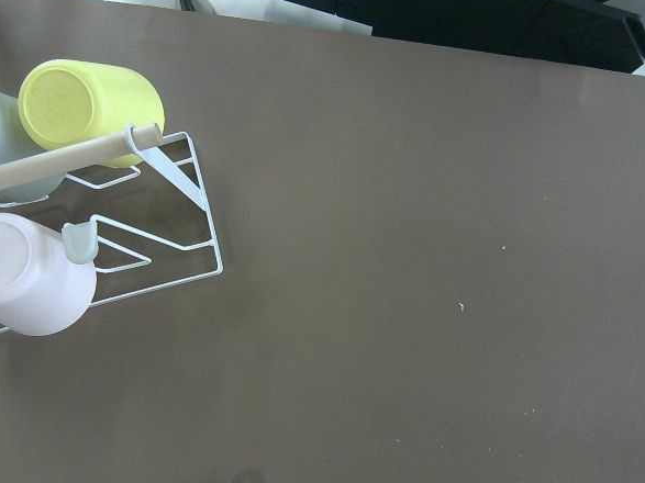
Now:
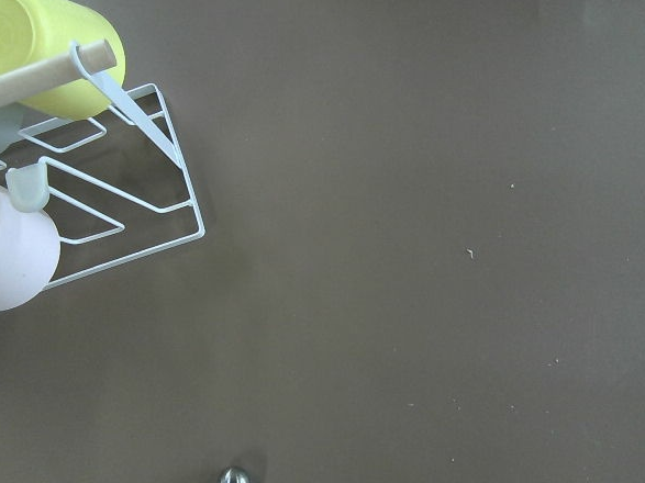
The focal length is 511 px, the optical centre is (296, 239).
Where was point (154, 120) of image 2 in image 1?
[183, 166]
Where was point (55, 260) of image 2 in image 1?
[91, 295]
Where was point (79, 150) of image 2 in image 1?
[114, 187]
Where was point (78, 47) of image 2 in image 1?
[132, 128]
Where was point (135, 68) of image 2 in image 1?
[169, 115]
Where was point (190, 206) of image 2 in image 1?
[211, 246]
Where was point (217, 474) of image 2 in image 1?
out of view
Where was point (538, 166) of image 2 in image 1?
[529, 231]
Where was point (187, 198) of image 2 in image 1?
[209, 238]
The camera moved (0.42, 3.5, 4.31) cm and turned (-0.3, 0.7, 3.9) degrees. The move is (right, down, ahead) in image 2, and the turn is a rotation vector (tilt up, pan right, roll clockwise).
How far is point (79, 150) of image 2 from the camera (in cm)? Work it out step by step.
In image 1: (114, 187)
Lens distortion: small
Corrected for the turn = (114, 187) rotated by (0.3, -0.7, -3.9) degrees = (104, 197)
Parallax in y = 197 - 150 = 47 px
Pixels from centre = 197 - 239 = -42 px
Depth = (focal length · move down - pixels from centre · move ahead) / parallax = (511 · 3.5 - (-42) · 4.31) / 47 = (1788.5 - (-181.02)) / 47 = 1969.52 / 47 = 41.9 cm
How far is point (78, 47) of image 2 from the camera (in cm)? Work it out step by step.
In image 1: (132, 128)
Lens distortion: small
Corrected for the turn = (132, 128) rotated by (0.3, -0.7, -3.9) degrees = (118, 136)
Parallax in y = 136 - 47 = 89 px
Pixels from centre = 136 - 239 = -103 px
Depth = (focal length · move down - pixels from centre · move ahead) / parallax = (511 · 3.5 - (-103) · 4.31) / 89 = (1788.5 - (-443.93)) / 89 = 2232.43 / 89 = 25.1 cm
